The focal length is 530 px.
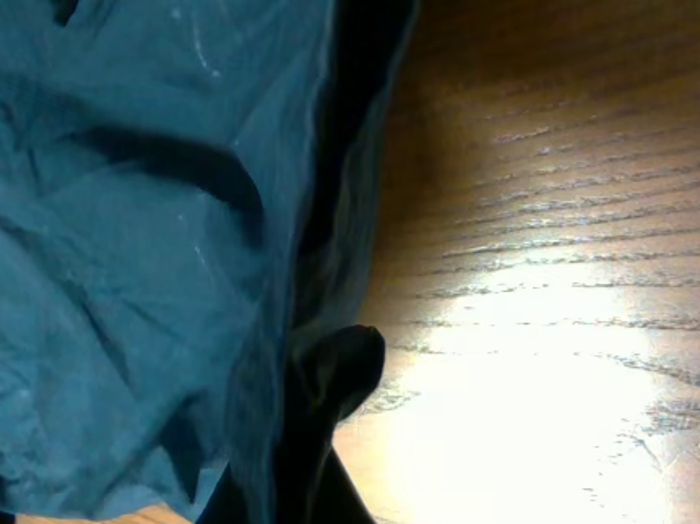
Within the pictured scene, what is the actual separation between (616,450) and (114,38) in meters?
0.216

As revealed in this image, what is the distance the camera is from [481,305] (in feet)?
0.536

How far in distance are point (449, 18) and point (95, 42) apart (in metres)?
0.137

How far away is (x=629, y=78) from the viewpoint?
0.131 meters

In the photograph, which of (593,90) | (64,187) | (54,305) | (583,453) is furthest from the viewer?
(54,305)

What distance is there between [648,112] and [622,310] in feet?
0.165

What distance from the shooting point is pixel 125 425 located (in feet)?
0.870

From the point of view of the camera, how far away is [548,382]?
162 mm

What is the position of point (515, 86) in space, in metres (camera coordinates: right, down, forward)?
(0.042, -0.045, 0.141)

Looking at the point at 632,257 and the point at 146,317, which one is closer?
the point at 632,257

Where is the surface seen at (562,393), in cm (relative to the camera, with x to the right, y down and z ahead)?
(6.1, 3.8, 16.1)

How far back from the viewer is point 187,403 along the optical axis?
0.239 meters

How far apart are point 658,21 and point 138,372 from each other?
0.237m

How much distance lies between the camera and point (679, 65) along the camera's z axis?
12.6 cm

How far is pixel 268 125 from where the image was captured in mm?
171

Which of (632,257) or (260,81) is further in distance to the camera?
(260,81)

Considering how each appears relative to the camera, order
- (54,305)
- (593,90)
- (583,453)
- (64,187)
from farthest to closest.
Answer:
(54,305) → (64,187) → (583,453) → (593,90)

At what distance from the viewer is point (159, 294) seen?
0.738ft

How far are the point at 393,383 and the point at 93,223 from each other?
150 mm

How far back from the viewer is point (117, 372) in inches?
10.06

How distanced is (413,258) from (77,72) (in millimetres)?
155

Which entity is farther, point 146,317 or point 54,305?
point 54,305

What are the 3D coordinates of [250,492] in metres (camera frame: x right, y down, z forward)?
(-0.012, 0.029, 0.064)
